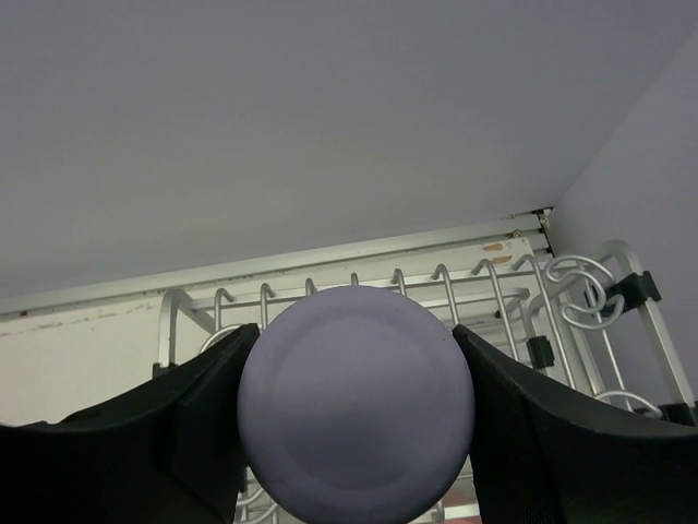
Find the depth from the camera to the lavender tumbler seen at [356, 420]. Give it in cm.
Looks like 10.5 centimetres.
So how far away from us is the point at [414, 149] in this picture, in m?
0.407 metres, roughly.
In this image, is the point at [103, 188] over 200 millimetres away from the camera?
Yes.
